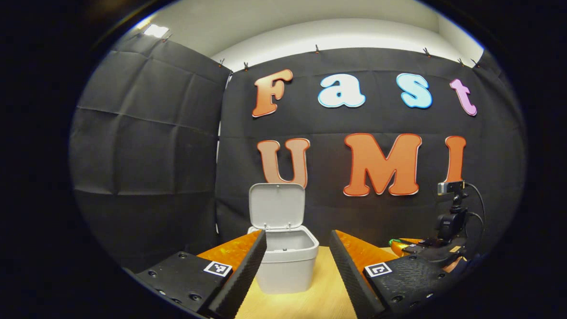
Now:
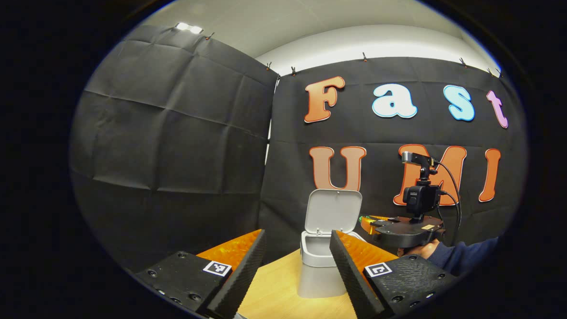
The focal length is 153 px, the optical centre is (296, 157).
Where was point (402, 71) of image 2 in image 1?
[353, 61]
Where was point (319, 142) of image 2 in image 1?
[267, 136]
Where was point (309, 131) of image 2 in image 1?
[256, 125]
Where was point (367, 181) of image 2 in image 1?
[314, 173]
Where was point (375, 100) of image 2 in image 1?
[321, 91]
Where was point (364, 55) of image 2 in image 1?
[316, 47]
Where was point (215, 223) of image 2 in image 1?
[175, 224]
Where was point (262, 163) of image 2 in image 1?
[213, 161]
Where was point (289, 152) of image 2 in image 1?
[238, 148]
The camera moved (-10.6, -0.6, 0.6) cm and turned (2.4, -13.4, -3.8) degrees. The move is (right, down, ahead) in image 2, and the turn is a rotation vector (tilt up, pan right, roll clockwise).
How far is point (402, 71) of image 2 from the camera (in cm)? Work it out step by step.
Same point in image 1: (353, 61)
Lens distortion: too large to triangulate
Estimated depth ~ 68.6 cm
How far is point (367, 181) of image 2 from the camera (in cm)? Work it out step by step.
Same point in image 1: (314, 173)
Lens distortion: too large to triangulate
Estimated depth ~ 74.2 cm
